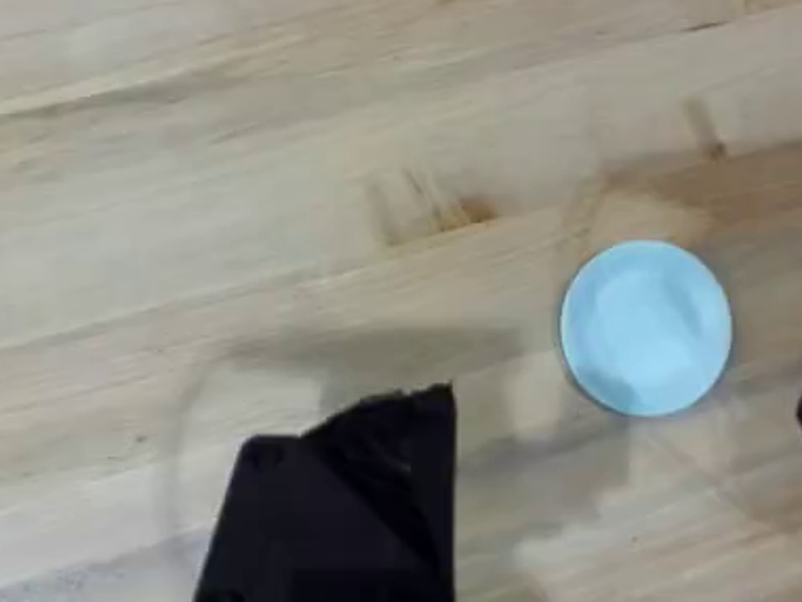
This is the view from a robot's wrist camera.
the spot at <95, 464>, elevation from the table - 0 mm.
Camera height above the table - 489 mm.
